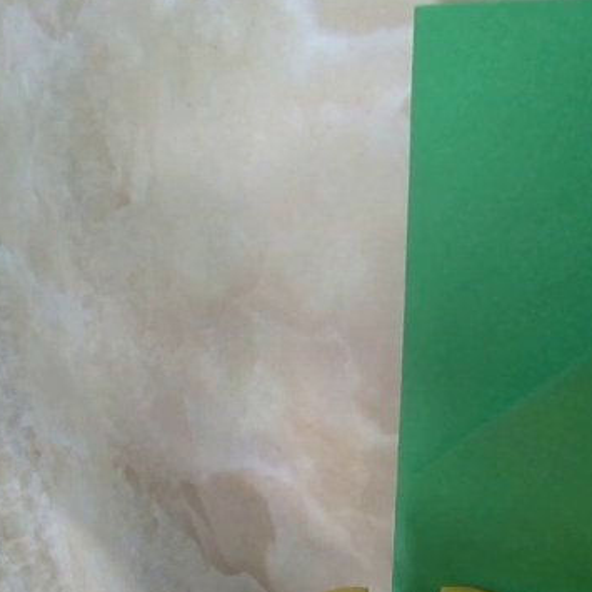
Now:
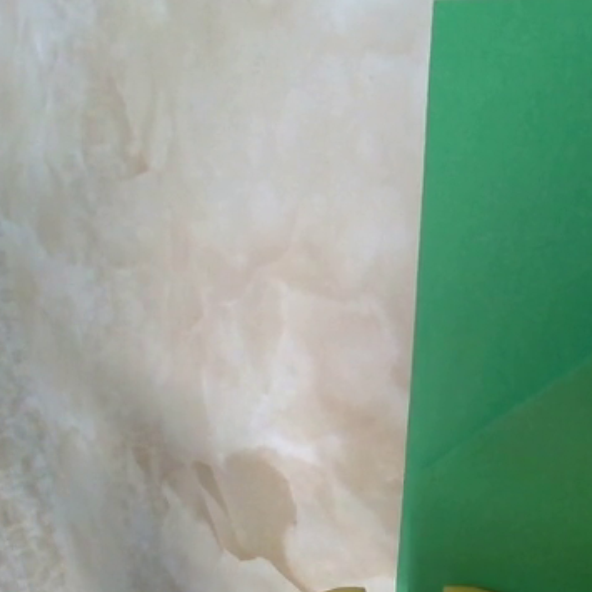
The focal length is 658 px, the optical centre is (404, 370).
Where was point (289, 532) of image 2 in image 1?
[269, 549]
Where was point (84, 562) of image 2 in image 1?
[80, 576]
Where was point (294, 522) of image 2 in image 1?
[273, 539]
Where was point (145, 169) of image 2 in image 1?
[127, 202]
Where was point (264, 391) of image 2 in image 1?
[242, 414]
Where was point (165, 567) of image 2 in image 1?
[157, 582]
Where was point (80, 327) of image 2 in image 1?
[71, 350]
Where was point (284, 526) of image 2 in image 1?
[264, 543]
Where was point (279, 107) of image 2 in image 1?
[247, 149]
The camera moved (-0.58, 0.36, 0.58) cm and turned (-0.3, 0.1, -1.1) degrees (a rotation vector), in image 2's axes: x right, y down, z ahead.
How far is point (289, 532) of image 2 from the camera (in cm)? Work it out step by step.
Same point in image 1: (269, 549)
Lens distortion: small
Corrected for the turn = (269, 549) rotated by (0.3, -0.1, 1.1) degrees = (265, 543)
Disparity in x = 265 - 289 = -24 px
Pixels from centre = 265 - 404 = -139 px
Depth = (focal length * move right - pixels from centre * move ahead) / disparity = (658 * (-0.58) - (-139) * 0.58) / (-24) = (-381.64 - (-80.62)) / (-24) = -301.02 / (-24) = 12.5 cm
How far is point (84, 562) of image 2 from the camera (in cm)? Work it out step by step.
Same point in image 1: (80, 576)
Lens distortion: small
Corrected for the turn = (80, 576) rotated by (0.3, -0.1, 1.1) degrees = (75, 566)
Disparity in x = 75 - 84 = -9 px, too small to triangulate
Estimated depth ≈ 23.2 cm
